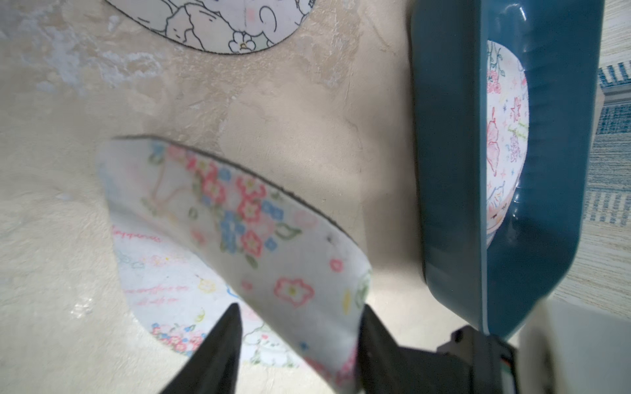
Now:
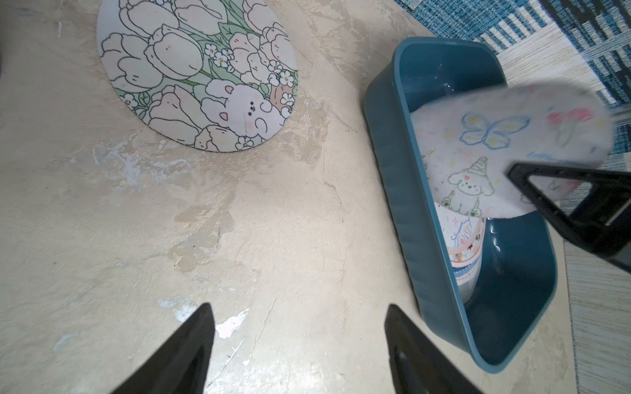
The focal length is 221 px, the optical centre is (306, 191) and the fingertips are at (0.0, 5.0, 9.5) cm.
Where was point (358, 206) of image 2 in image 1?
[380, 154]
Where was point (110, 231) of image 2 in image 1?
[40, 148]
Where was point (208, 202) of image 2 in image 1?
[188, 124]
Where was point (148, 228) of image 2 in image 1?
[100, 151]
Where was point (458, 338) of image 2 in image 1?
[467, 309]
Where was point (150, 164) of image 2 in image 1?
[96, 53]
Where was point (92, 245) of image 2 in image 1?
[13, 166]
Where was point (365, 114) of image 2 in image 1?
[411, 29]
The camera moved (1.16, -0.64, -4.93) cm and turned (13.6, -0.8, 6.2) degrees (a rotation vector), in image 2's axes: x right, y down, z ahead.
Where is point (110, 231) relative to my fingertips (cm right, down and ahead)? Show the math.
Match in image 1: (40, 148)
Lens distortion: small
Without the rotation = (40, 148) rotated by (-13.6, 0.8, -6.2) degrees = (48, 229)
Shift in x = 48 - 110 = -62 px
Pixels from centre = 48 - 306 = -258 px
Depth = (focal length * move right - pixels from centre * move ahead) / shift = (221 * 1.16 - (-258) * (-4.93)) / (-62) = (256.36 - 1271.94) / (-62) = -1015.58 / (-62) = 16.4 cm
Right of the camera: about -14.6 cm
Down from the camera: about 2.8 cm
Offset = (right, down, depth) - fingertips = (-14.6, 2.8, 16.4) - (0.0, 5.0, 9.5) = (-14.6, -2.2, 6.9) cm
Is that point where the fingertips would close? no
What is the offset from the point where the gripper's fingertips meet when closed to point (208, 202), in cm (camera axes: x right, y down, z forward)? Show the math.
Match in image 1: (188, 124)
Lens distortion: small
Without the rotation = (188, 124) rotated by (-13.6, 0.8, -6.2) degrees = (192, 191)
Shift in x = 192 - 208 = -16 px
Pixels from centre = 192 - 306 = -114 px
Depth = (focal length * move right - pixels from centre * move ahead) / shift = (221 * 1.16 - (-114) * (-4.93)) / (-16) = (256.36 - 562.02) / (-16) = -305.66 / (-16) = 19.1 cm
Right of the camera: about -8.4 cm
Down from the camera: about 0.8 cm
Offset = (right, down, depth) - fingertips = (-8.4, 0.8, 19.1) - (0.0, 5.0, 9.5) = (-8.4, -4.2, 9.6) cm
Is that point where the fingertips would close? no
